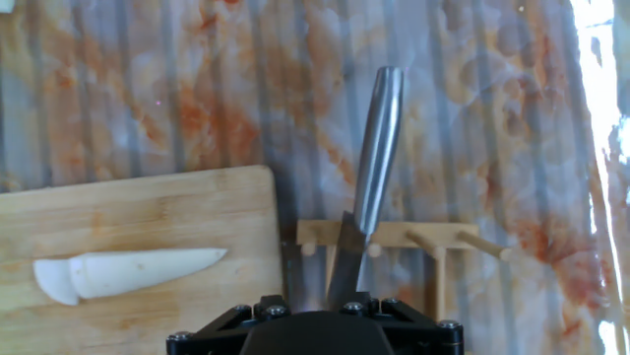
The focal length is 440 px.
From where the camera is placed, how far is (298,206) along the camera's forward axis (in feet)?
1.319

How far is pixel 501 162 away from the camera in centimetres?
40.2

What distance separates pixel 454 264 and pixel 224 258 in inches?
8.03

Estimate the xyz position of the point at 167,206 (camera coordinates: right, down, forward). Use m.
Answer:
(-0.131, 0.019, 0.384)

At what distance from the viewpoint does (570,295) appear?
1.314ft

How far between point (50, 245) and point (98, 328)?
8.3 centimetres

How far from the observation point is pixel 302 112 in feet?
1.322

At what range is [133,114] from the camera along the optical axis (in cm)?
40.3

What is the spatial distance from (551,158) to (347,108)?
7.42 inches

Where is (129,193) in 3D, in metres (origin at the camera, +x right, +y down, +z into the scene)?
(-0.164, 0.008, 0.385)

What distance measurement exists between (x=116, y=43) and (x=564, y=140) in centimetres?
41.3

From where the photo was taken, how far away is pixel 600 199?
40.1 centimetres

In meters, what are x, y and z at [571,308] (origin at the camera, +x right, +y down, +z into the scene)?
(0.227, 0.111, 0.400)

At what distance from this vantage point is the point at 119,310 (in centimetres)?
38.2

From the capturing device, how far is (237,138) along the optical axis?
40.3 centimetres

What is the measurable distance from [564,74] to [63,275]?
0.469 metres

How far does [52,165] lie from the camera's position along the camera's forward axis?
0.403 meters

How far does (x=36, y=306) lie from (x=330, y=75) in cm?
32.5
